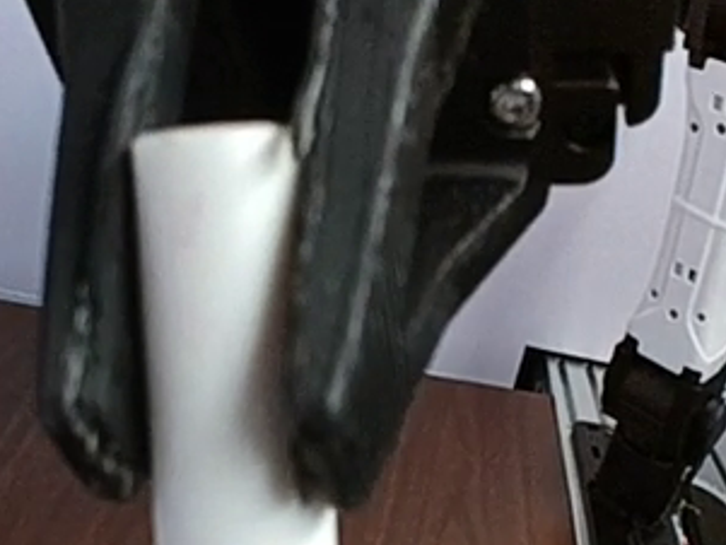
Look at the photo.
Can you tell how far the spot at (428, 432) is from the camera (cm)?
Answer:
65.1 cm
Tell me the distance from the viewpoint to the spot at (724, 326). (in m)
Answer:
0.479 m
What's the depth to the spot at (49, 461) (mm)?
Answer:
542 mm
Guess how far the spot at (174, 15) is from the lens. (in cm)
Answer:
7.7 cm
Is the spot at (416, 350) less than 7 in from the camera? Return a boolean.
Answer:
True
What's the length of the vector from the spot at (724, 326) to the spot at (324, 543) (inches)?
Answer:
18.7 in
